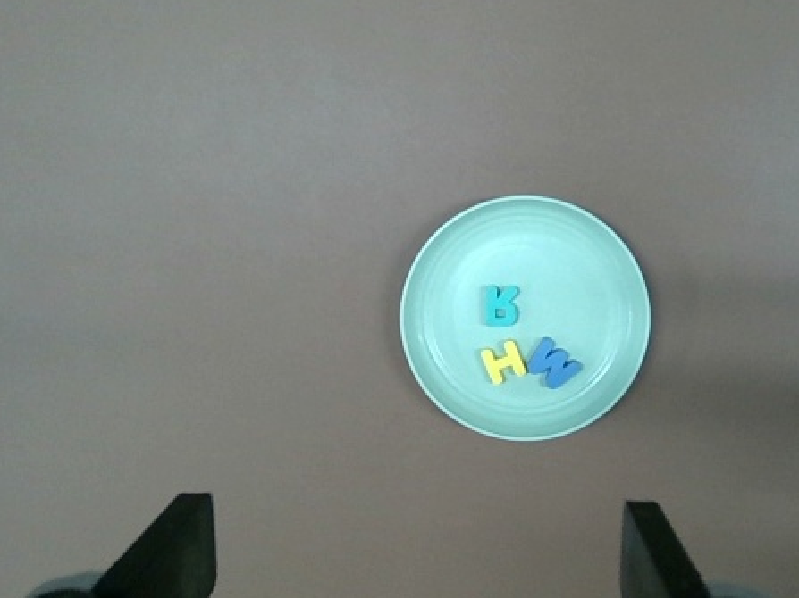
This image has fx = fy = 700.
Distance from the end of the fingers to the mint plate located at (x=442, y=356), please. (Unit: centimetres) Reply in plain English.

The mint plate located at (x=442, y=356) lies roughly 41.6 centimetres from the fingertips.

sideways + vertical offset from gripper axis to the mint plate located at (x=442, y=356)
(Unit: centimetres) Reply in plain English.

To line the gripper up with the mint plate located at (x=442, y=356) in its own frame, it should move 0.8 centimetres to the left and 4.3 centimetres down.

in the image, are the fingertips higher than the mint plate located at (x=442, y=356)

No.

